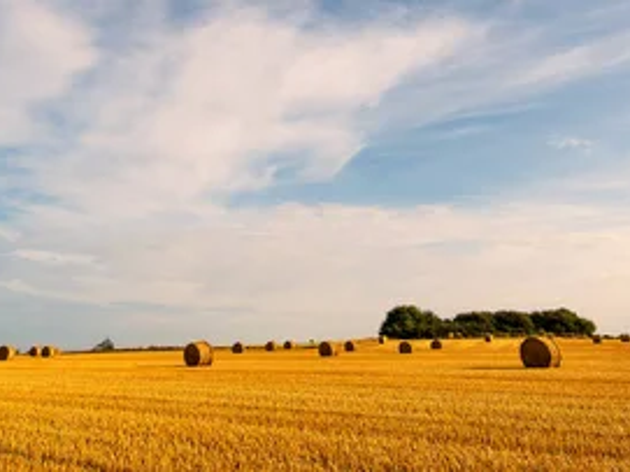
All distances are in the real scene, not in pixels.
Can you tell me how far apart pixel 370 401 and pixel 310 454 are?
5453 millimetres

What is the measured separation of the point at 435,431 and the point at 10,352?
43789 mm

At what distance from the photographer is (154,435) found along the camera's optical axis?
30.1 ft

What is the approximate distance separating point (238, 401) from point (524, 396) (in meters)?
5.15

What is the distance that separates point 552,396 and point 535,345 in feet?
40.3

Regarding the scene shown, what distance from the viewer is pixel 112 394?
15.2 m

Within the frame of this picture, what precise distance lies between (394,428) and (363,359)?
2709cm

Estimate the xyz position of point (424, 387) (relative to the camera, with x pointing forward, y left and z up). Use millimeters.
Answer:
(16645, -2259, -3185)

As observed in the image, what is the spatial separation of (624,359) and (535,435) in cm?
2514

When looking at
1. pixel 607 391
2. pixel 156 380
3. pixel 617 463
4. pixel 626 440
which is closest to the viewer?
pixel 617 463

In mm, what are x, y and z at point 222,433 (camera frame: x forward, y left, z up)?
(9401, 1142, -2412)

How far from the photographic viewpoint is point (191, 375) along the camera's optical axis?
74.9 ft

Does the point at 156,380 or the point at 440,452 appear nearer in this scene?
the point at 440,452

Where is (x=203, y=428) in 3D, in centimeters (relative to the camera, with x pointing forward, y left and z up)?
(977, 143, -245)

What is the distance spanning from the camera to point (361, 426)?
10160 mm

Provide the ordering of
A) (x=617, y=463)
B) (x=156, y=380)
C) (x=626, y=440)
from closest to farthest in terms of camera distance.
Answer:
(x=617, y=463) → (x=626, y=440) → (x=156, y=380)

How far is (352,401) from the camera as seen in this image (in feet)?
43.9

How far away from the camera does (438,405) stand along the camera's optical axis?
12.6m

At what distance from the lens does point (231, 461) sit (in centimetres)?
764

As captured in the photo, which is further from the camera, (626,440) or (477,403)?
(477,403)

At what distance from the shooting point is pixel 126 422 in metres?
10.5

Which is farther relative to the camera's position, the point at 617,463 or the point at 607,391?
the point at 607,391

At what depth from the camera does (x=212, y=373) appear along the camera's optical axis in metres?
24.4
